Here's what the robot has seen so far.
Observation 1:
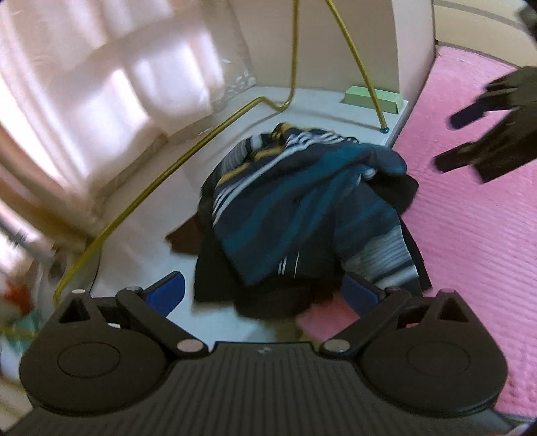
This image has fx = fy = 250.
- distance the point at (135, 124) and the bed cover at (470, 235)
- My estimate is 113 cm.
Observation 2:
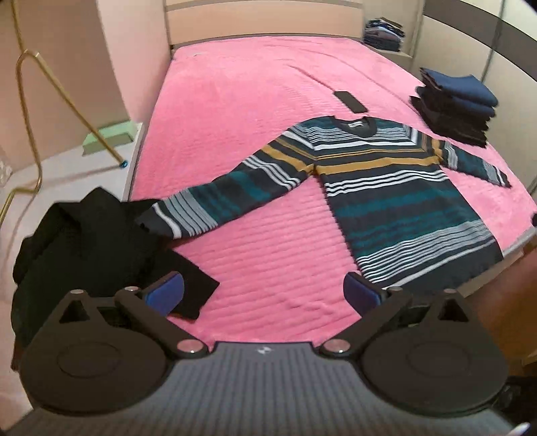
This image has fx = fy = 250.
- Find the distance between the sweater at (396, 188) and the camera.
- That's 57 cm.
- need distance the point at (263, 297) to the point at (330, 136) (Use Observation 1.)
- 31 cm
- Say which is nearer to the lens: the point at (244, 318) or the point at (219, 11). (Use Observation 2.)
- The point at (244, 318), it seems.
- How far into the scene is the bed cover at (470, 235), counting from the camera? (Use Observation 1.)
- Around 38 cm.
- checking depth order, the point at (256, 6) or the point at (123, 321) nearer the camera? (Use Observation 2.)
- The point at (123, 321) is closer to the camera.
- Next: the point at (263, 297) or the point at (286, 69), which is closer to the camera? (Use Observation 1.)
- That's the point at (263, 297).
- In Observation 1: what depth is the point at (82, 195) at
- The point at (82, 195) sits about 72 cm away.
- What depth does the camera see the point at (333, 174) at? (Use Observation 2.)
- I'd say 59 cm.
